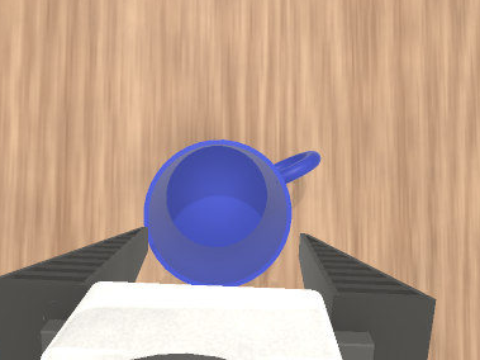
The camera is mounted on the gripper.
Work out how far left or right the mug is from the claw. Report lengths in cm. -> left 0.9
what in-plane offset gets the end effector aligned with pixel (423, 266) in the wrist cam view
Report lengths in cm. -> right 16.9, down 8.4
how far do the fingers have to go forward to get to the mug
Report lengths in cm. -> 10.8
